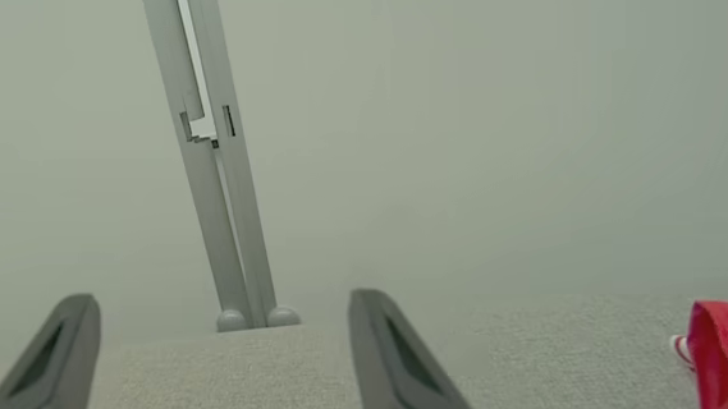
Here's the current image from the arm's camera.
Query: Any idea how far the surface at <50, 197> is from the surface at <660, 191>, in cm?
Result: 70.7 centimetres
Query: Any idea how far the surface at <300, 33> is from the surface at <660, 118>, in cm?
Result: 38.0 centimetres
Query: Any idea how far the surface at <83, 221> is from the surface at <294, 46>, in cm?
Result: 34.7 centimetres
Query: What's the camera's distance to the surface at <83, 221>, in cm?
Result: The camera is 76.7 centimetres from the surface at <83, 221>.
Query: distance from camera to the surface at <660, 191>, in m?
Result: It's 0.768 metres away.
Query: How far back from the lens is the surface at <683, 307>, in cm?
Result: Depth: 46.4 centimetres.
